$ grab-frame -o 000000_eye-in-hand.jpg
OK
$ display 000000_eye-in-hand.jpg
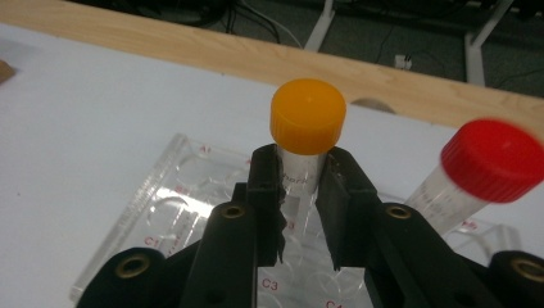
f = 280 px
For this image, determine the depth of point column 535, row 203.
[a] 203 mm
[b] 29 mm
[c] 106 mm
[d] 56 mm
[a]
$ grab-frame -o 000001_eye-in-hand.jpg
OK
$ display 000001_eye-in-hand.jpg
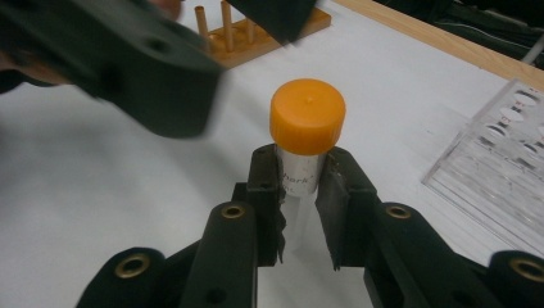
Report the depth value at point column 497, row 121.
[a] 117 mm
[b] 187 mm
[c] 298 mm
[b]
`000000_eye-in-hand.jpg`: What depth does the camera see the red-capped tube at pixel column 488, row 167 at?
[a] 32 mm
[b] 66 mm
[b]
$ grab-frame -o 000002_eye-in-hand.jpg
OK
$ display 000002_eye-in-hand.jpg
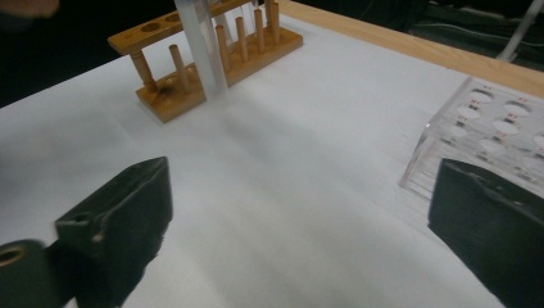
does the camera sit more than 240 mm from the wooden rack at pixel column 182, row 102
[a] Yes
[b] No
[a]
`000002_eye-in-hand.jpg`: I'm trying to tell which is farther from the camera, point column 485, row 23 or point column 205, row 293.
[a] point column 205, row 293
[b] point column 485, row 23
[b]
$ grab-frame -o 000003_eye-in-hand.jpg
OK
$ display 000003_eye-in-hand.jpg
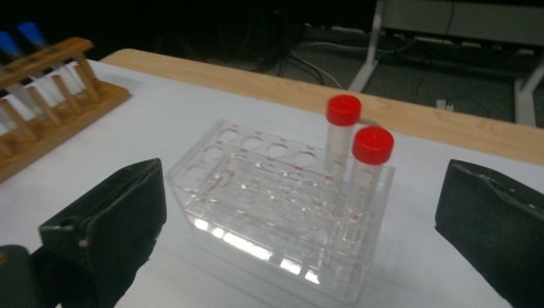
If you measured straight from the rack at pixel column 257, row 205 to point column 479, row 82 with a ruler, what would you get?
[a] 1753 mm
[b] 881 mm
[a]
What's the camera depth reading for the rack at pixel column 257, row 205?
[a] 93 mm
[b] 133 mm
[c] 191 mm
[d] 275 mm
[c]
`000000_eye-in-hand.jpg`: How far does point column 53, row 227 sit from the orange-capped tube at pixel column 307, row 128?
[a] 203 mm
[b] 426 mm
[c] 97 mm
[a]
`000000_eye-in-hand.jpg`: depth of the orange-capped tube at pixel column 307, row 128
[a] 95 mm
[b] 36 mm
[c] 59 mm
[c]
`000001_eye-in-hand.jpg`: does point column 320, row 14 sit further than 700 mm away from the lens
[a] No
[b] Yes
[a]
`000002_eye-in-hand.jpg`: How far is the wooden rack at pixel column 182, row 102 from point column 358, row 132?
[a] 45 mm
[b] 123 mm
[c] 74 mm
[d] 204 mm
[d]
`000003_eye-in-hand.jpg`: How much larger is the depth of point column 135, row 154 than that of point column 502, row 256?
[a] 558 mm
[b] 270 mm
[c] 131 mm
[b]
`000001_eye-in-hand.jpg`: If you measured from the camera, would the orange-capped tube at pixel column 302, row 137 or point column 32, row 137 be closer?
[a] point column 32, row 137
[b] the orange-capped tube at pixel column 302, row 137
[b]
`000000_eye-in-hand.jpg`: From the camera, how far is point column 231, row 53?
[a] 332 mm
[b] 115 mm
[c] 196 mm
[a]
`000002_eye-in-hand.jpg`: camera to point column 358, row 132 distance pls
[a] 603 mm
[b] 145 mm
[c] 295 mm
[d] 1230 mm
[c]
